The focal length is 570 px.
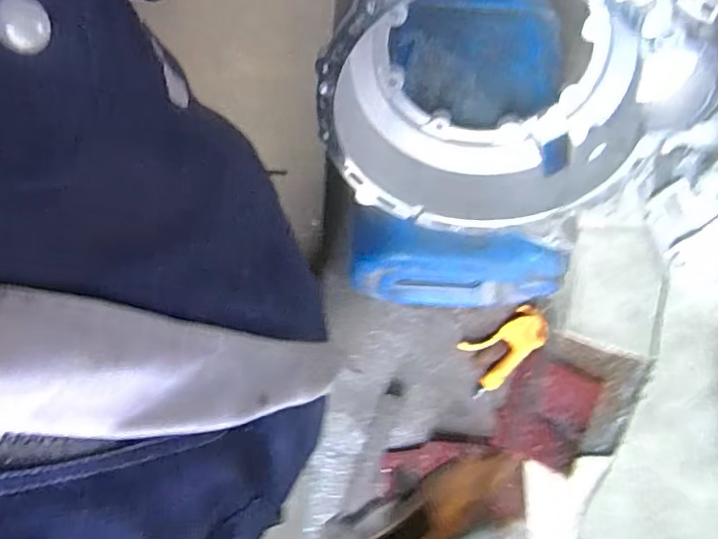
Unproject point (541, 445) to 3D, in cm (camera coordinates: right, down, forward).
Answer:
(27.4, 26.4, 85.0)

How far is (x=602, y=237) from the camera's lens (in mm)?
938

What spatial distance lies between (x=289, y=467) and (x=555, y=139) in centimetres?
54.8

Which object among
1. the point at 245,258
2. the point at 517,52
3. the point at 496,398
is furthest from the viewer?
the point at 496,398

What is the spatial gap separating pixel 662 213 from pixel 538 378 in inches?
13.08

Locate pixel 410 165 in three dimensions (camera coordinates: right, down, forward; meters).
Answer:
(0.061, -0.124, 0.680)

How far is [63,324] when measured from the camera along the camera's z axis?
0.15m

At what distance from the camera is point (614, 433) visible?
0.87 meters

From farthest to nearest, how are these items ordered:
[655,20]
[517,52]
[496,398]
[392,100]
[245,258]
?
[496,398] > [517,52] > [392,100] > [655,20] > [245,258]

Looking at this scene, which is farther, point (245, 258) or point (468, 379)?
point (468, 379)

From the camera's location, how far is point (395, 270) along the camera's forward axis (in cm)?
72.5

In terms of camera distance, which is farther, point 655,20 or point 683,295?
point 683,295

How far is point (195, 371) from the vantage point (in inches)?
7.83

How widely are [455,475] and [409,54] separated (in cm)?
58.4

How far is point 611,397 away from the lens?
0.88 m

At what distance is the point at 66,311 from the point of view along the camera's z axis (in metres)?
0.15

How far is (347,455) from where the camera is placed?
849 millimetres

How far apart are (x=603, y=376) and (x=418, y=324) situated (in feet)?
0.98

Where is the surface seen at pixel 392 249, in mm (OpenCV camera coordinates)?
(41, -25, 692)

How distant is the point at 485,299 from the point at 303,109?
87.5 cm

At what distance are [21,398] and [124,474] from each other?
5.5 centimetres

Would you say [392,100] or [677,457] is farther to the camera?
[677,457]

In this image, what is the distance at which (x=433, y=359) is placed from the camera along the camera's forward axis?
2.945 ft
